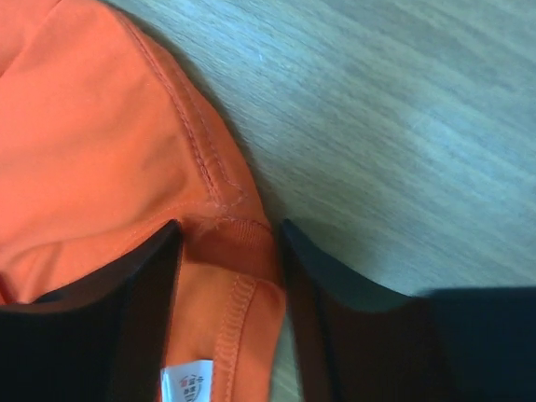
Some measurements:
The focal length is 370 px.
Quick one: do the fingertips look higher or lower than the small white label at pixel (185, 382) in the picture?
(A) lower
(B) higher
B
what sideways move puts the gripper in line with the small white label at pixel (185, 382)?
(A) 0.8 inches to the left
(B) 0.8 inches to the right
A
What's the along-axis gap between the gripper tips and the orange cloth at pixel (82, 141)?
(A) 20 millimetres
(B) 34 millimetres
B
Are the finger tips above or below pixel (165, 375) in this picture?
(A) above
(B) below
A
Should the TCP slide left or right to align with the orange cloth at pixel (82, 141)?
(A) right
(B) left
B
